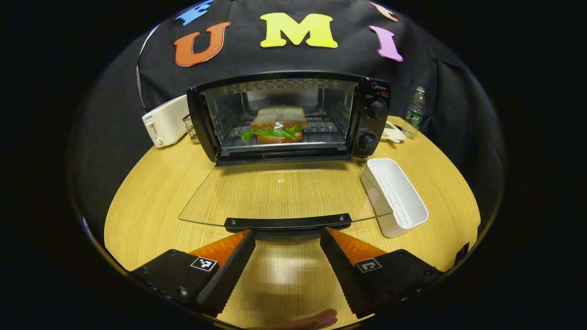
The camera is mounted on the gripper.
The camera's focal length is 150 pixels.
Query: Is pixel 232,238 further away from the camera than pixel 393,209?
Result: No.
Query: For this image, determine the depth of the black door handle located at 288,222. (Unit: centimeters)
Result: The distance from the camera to the black door handle located at 288,222 is 14.8 cm.
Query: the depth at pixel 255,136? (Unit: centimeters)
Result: Judging by eye, pixel 255,136 is 27.2 cm from the camera.
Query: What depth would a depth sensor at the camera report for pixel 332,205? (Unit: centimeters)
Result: Judging by eye, pixel 332,205 is 21.6 cm from the camera.
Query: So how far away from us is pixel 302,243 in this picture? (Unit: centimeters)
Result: The z-distance from the camera to pixel 302,243 is 17.4 cm.
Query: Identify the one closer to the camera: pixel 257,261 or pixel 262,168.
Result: In the comparison between pixel 257,261 and pixel 262,168, the closer to the camera is pixel 257,261.
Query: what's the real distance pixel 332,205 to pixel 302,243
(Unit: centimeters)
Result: Straight-line distance, pixel 332,205 to pixel 302,243: 8.2 cm.
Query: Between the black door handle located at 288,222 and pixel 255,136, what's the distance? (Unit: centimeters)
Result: Between the black door handle located at 288,222 and pixel 255,136, the distance is 19.6 cm.
